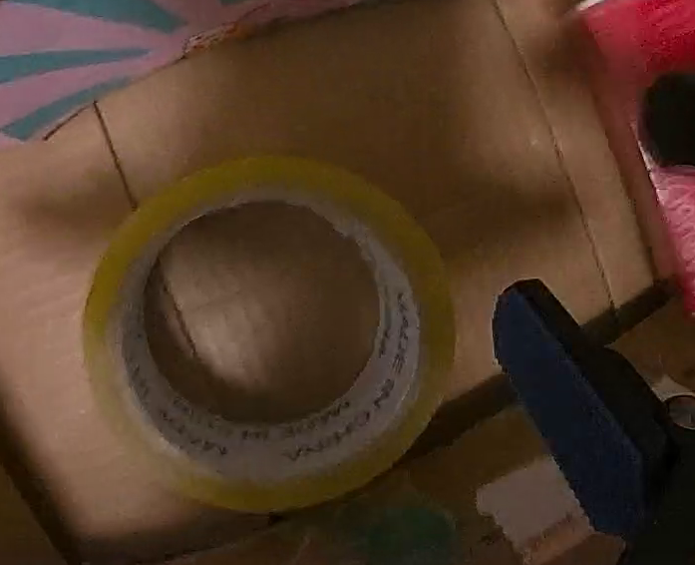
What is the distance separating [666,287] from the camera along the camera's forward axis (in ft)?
0.691

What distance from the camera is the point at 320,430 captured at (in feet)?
0.611

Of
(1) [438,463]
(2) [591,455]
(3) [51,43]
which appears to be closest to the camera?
(2) [591,455]

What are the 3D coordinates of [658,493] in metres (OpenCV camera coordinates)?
(0.048, 0.035, 0.082)

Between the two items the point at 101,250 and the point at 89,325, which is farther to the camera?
the point at 101,250

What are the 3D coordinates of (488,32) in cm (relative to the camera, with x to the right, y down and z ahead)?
(5.3, -8.7, 20.5)

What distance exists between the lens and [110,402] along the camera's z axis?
0.536 ft

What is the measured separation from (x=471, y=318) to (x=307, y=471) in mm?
80

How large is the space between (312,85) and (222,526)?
0.162 metres

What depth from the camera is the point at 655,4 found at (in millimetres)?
153

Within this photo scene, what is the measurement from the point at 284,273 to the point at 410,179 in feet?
0.173

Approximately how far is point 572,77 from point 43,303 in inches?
8.17

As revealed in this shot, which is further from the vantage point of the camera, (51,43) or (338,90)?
(338,90)

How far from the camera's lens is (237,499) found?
164 mm

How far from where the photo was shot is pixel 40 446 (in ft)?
0.662

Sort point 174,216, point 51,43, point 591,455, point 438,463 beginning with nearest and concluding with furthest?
1. point 591,455
2. point 51,43
3. point 174,216
4. point 438,463

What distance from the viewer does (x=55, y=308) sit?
7.75 inches

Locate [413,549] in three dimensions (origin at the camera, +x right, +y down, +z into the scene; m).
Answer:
(0.020, 0.075, 0.159)

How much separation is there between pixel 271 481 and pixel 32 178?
0.418ft

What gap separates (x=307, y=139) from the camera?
0.201 meters

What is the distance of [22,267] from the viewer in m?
0.193

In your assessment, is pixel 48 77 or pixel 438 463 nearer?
pixel 48 77

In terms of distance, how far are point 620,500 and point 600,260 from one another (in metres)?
0.143
